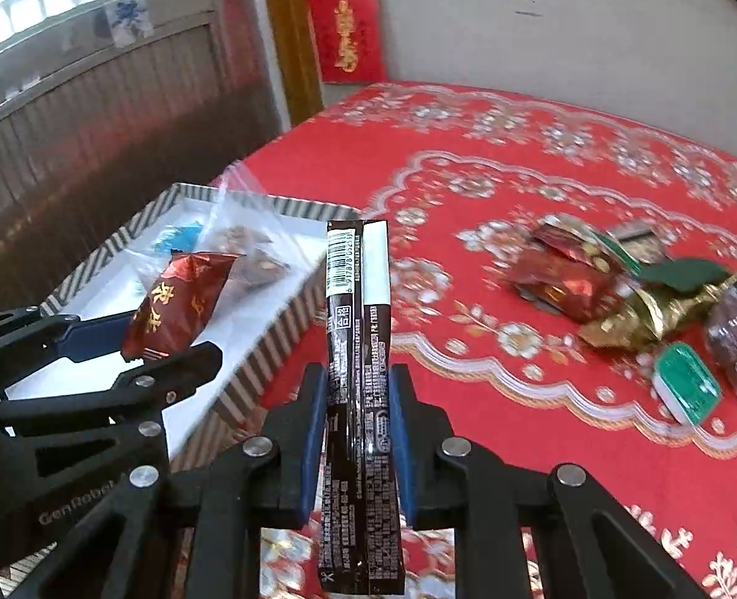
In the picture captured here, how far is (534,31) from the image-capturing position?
18.92 inches

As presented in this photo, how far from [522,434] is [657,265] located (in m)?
0.176

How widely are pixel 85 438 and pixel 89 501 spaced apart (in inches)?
0.72

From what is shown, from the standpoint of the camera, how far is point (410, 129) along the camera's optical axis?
0.473 meters

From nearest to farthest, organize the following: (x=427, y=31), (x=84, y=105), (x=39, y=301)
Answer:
(x=84, y=105) → (x=39, y=301) → (x=427, y=31)

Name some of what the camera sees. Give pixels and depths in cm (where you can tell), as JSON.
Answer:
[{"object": "barcode", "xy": [341, 261], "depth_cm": 14.6}, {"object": "red foil packet", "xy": [564, 284], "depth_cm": 23.2}, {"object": "gold foil wrapper", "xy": [650, 320], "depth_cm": 20.6}, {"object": "green-and-white tin", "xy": [686, 388]}]

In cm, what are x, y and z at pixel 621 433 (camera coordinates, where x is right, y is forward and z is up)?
(14.8, 17.7, -8.1)

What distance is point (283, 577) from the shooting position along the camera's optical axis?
0.147 metres

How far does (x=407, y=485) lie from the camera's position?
0.247 ft

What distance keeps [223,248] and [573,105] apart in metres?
0.610

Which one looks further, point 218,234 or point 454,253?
point 454,253

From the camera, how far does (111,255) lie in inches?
12.03

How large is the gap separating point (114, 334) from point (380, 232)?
135mm

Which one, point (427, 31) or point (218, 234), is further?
point (427, 31)

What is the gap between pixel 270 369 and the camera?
8.88 inches

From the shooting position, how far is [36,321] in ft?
0.433

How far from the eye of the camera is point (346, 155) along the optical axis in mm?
433

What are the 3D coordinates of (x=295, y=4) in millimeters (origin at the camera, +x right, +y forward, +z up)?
(-148, 599, 605)
